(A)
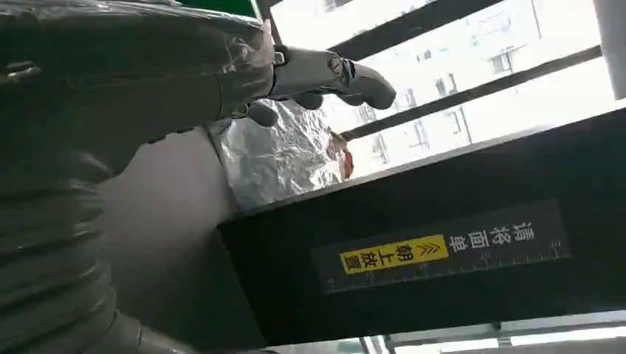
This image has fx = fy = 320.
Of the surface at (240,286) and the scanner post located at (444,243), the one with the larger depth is the surface at (240,286).
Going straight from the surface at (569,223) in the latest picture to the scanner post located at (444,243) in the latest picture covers 3 inches.
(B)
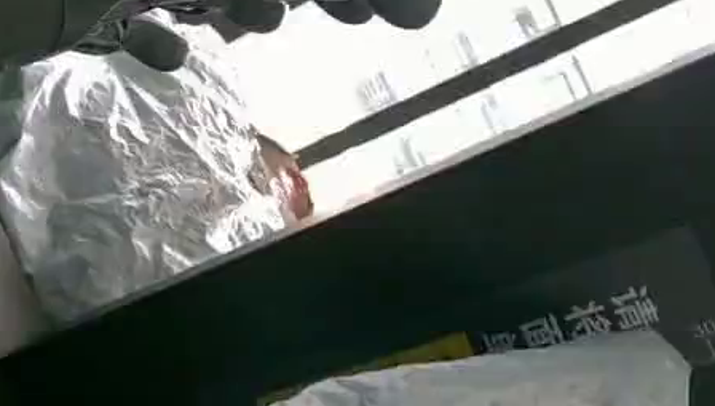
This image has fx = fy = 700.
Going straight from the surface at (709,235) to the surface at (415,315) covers 4 inches.
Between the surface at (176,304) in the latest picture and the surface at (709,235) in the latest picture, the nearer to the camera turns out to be the surface at (709,235) in the latest picture.
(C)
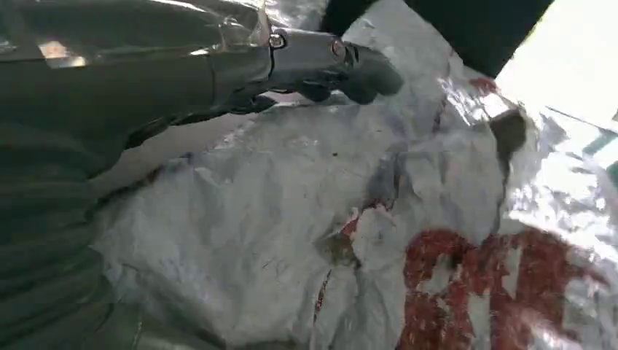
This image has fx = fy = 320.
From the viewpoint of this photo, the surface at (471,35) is 10 inches away.
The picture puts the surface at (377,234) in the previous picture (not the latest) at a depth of 11 inches.
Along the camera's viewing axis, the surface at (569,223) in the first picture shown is 9 inches out.
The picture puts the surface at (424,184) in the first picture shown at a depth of 10 inches.
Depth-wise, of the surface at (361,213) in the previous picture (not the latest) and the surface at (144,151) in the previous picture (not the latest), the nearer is the surface at (361,213) in the previous picture (not the latest).
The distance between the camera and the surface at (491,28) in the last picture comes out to 9 inches.
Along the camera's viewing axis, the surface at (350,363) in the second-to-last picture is 11 inches out.
